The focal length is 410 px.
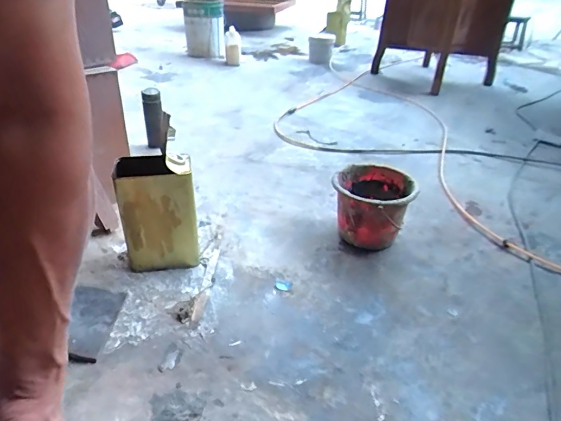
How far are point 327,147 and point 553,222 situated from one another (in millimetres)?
789

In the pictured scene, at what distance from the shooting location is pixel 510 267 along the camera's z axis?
1022 mm

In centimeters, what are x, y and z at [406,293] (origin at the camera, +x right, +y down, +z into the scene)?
(29.5, 19.4, 95.8)

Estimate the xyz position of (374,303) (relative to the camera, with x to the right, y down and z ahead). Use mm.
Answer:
(212, 210, 920)

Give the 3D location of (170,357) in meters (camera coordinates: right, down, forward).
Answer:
(-0.209, 0.279, 0.772)

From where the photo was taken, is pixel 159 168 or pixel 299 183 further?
pixel 299 183

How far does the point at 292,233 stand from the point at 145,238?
0.42 meters

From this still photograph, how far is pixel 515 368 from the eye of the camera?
30.02 inches

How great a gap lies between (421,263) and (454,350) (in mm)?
256

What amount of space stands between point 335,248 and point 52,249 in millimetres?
854

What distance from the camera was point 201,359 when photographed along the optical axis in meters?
0.78

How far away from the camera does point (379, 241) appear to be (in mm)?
1039

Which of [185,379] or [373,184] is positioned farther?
[373,184]

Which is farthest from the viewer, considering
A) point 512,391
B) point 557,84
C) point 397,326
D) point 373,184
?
point 557,84

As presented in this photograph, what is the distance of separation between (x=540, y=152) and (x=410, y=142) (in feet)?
1.47

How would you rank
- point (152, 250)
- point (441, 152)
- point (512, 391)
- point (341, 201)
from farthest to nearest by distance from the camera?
point (441, 152) → point (341, 201) → point (152, 250) → point (512, 391)

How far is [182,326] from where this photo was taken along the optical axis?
849mm

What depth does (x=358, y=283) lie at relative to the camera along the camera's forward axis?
3.233 ft

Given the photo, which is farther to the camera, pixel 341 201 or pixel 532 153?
pixel 532 153

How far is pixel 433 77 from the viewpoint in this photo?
8.238ft

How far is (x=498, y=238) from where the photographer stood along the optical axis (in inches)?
42.66

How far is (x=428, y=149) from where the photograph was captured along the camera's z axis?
1591mm

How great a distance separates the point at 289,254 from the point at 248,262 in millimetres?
111
